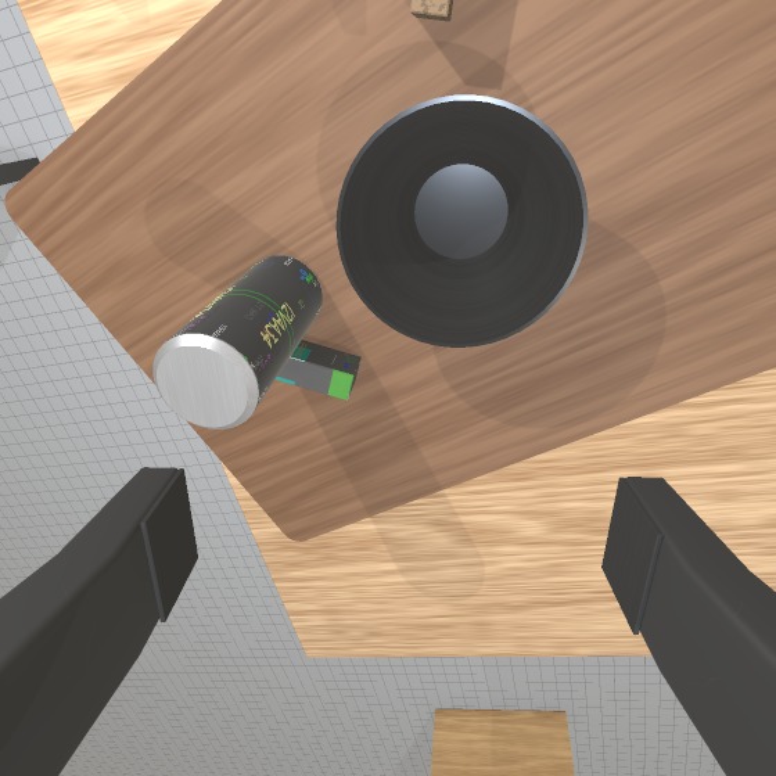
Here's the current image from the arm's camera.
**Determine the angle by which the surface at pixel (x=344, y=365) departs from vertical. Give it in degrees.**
~1°

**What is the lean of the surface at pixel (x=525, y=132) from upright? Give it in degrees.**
~31°

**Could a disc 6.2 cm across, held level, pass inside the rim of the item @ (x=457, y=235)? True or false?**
True

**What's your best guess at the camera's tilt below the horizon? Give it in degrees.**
~59°

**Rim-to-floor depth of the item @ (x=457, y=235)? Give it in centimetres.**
~5.1 cm

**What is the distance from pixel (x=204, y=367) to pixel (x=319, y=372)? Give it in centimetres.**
~12.2 cm

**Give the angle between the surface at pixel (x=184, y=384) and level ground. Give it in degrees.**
~0°

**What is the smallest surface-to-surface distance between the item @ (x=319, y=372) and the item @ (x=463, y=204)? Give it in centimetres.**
~6.4 cm

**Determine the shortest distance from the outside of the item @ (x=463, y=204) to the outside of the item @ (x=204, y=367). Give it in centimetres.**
~3.8 cm

